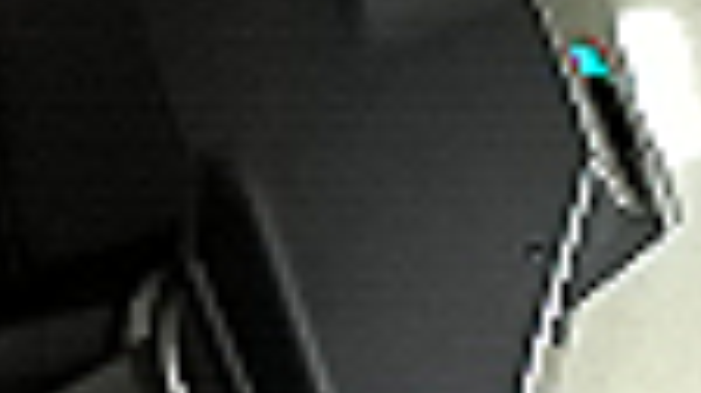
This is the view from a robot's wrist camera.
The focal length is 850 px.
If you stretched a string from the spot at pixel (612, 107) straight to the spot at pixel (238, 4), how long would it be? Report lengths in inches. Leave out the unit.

8.6

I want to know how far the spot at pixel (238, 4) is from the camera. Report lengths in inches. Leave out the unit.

19.8

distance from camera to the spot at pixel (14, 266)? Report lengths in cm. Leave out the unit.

61.2

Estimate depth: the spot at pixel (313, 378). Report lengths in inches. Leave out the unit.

20.6

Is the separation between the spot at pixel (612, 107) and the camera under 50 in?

Yes

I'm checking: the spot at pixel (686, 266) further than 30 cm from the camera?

Yes

